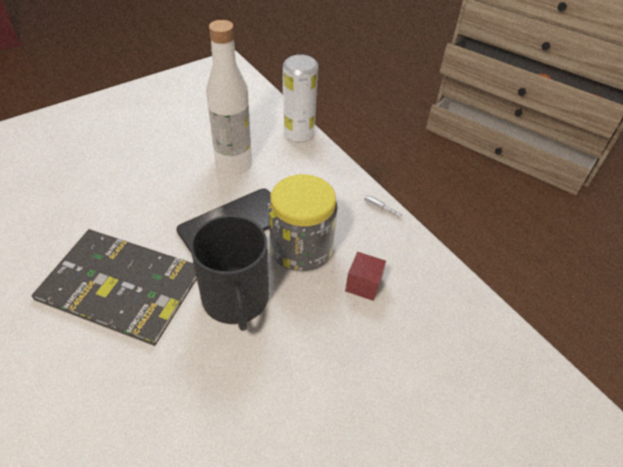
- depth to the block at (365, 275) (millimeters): 647
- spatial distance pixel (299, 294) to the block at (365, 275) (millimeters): 89
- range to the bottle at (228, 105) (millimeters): 716
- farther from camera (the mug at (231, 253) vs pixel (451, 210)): pixel (451, 210)
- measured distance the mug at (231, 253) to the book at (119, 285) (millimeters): 149
